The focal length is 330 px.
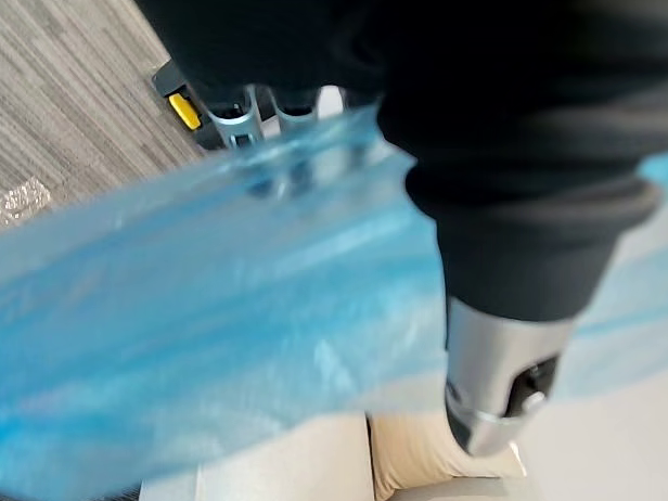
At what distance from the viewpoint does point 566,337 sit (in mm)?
64

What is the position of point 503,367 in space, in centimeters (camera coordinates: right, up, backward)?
(3.6, -2.4, -6.7)

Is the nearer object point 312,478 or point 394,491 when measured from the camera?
point 312,478

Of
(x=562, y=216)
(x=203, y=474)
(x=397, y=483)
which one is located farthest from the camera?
(x=397, y=483)

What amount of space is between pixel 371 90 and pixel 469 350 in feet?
0.20

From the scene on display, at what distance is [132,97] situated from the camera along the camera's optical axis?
107.0cm

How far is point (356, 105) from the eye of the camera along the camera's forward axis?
0.448 ft

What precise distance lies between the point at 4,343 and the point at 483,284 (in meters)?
0.27

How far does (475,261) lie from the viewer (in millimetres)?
58

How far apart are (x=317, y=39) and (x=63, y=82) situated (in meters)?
1.11

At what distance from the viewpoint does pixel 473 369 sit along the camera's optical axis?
0.07 metres

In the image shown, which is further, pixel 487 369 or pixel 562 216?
pixel 487 369

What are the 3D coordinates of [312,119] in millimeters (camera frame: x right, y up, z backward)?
(-9, 56, -143)

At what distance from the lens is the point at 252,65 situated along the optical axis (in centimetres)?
7.4

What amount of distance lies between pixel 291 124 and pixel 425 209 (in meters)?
0.09

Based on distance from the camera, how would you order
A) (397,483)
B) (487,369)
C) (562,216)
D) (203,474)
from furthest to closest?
(397,483)
(203,474)
(487,369)
(562,216)

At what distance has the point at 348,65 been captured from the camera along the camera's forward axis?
0.213 ft

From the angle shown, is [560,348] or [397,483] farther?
[397,483]

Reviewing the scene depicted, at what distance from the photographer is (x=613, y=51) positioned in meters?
0.04

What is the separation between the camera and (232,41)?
0.225 ft

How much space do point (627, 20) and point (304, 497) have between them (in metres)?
0.61

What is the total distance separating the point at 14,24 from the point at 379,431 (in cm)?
130.9

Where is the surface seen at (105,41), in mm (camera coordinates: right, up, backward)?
(-713, 652, -1051)
